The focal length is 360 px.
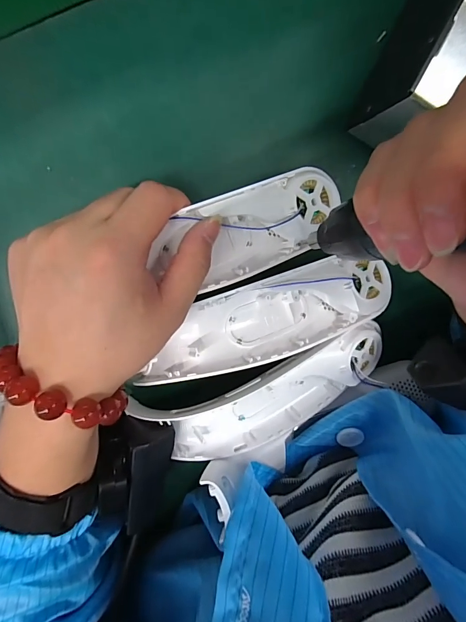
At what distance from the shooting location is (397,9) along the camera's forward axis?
229mm

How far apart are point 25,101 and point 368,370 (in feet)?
0.973

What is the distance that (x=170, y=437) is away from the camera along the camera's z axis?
0.787 feet

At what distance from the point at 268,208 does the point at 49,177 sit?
5.70 inches

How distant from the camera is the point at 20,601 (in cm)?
20.8

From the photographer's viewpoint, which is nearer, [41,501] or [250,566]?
[250,566]

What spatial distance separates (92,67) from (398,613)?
340 mm

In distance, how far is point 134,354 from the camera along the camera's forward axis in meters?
0.192

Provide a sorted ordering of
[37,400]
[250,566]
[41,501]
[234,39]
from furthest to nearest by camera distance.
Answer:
[234,39], [41,501], [37,400], [250,566]

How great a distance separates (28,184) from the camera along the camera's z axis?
0.236m

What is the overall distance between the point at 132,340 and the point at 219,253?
0.082 m

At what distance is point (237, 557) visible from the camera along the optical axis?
0.506 ft

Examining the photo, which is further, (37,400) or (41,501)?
(41,501)

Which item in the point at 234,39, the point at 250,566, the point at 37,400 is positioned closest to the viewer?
the point at 250,566

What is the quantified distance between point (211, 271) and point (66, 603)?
8.51 inches

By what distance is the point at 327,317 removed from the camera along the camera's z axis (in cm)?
25.9

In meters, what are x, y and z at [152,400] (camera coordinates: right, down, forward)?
(-0.064, 0.070, 0.290)

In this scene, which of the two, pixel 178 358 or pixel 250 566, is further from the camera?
pixel 178 358

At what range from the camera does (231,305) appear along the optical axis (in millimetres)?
240

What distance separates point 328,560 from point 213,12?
0.324 meters

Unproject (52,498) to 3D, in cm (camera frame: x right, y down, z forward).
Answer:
(-9.6, 10.0, 19.9)

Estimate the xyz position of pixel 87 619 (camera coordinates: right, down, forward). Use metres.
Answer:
(-0.086, 0.184, 0.226)

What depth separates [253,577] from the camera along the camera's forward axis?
0.147 meters
